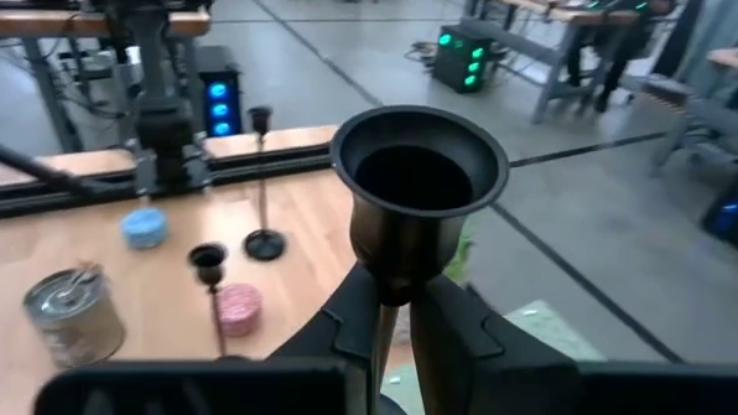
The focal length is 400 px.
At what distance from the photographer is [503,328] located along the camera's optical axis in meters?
0.069

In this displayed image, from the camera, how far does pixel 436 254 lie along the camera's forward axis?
8.5cm

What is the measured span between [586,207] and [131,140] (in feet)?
7.838

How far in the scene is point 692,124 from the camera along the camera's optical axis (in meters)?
2.653

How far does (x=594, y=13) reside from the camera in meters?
2.933

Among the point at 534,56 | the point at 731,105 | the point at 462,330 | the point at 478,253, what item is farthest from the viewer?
the point at 534,56

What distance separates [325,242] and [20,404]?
1.389ft

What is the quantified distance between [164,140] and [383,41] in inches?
179.56

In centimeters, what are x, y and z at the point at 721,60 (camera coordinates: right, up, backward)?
(194.9, 81.5, -227.2)

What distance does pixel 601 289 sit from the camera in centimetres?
187.6

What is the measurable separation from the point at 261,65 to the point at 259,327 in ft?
11.956

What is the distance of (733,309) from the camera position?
187.0 cm

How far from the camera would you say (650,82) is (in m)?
4.043

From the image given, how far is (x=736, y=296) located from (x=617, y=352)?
84.6cm

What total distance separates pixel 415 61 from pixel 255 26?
201.9cm

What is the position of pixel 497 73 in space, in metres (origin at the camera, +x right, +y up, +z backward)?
(1.263, 1.322, -4.010)

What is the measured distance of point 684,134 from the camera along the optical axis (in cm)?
269.3

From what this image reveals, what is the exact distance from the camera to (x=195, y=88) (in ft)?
5.793

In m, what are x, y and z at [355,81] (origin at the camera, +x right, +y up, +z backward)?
(-0.121, 1.148, -3.663)

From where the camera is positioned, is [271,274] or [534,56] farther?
[534,56]

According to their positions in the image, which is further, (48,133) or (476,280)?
(48,133)

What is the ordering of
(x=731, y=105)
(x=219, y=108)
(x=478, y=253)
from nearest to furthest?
1. (x=478, y=253)
2. (x=219, y=108)
3. (x=731, y=105)

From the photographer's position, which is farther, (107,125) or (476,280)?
(107,125)
